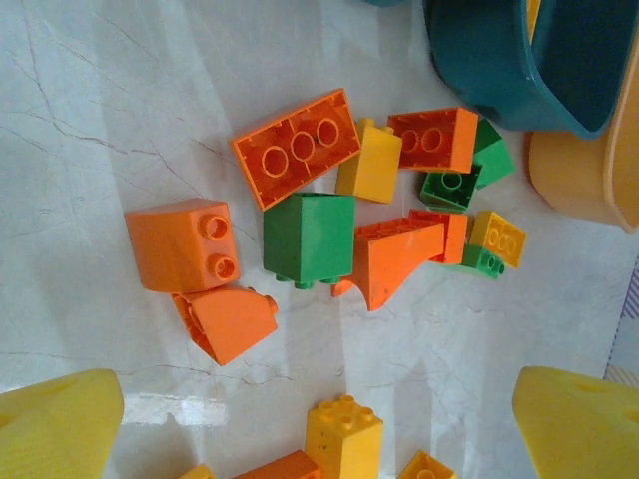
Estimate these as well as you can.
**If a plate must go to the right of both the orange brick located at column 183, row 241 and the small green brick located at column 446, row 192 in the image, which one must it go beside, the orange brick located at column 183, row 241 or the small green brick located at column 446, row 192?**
the small green brick

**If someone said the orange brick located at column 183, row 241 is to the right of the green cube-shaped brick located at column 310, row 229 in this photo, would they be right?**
no

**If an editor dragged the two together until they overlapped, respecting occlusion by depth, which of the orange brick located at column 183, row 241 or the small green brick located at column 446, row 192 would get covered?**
the small green brick

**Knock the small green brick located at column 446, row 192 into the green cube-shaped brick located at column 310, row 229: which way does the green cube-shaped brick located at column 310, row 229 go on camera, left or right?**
left

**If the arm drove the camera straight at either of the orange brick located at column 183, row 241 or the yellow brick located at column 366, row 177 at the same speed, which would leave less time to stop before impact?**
the orange brick

